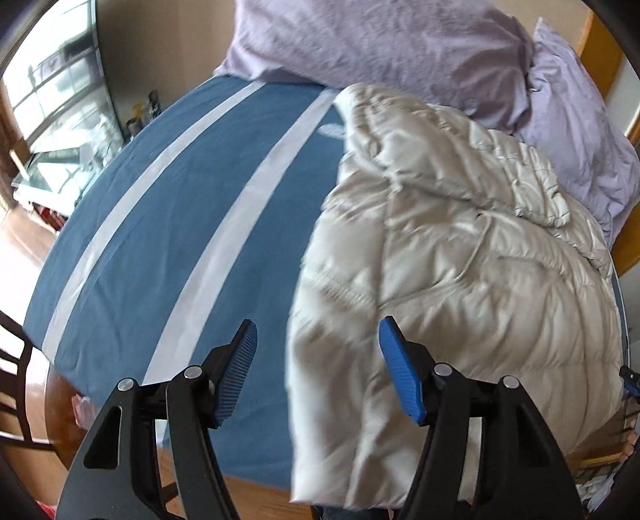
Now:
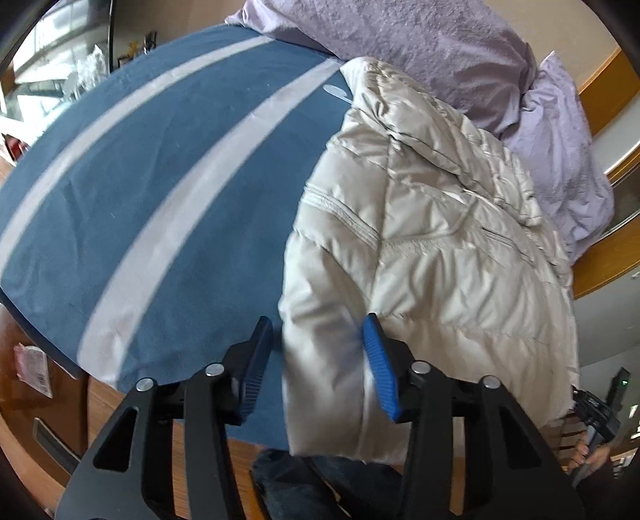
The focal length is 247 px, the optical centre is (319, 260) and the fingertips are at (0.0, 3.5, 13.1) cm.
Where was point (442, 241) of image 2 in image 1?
[448, 290]
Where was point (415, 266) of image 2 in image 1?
[418, 325]
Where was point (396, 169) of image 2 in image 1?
[396, 216]
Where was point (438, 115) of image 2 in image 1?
[439, 134]
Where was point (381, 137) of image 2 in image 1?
[378, 182]
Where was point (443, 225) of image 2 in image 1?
[449, 272]
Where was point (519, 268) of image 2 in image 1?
[544, 292]
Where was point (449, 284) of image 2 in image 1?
[457, 338]
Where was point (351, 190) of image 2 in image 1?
[343, 258]
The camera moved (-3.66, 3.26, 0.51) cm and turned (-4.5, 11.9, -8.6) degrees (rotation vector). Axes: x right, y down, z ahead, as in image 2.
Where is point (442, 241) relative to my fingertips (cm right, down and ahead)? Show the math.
In image 1: (448, 290)
Lens distortion: significant, but it mostly cancels in the depth
Corrected for the turn = (448, 290) rotated by (4.5, -11.9, 8.6) degrees = (384, 283)
Shift in x = 384 - 442 = -58 px
Pixels from centre = 384 - 319 = 65 px
Depth = (focal length × move right - pixels from centre × move ahead) / shift = (247 × (-3.66) - 65 × 0.51) / (-58) = (-904.02 - 33.15) / (-58) = -937.17 / (-58) = 16.2 cm
Right of the camera ≈ 8.9 cm
Down from the camera ≈ -1.3 cm
Offset = (right, down, depth) - fingertips = (8.9, -1.3, 16.2) - (0.0, 3.5, 13.1) = (8.9, -4.8, 3.1) cm
Between the fingers? no
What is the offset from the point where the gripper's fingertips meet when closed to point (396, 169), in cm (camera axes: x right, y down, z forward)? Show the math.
In image 1: (396, 216)
Lens distortion: too large to triangulate
Estimated depth ≈ 18.5 cm
Right of the camera ≈ 6.3 cm
Down from the camera ≈ -7.4 cm
Offset = (right, down, depth) - fingertips = (6.3, -7.4, 18.5) - (0.0, 3.5, 13.1) = (6.3, -10.9, 5.4) cm
Between the fingers? no
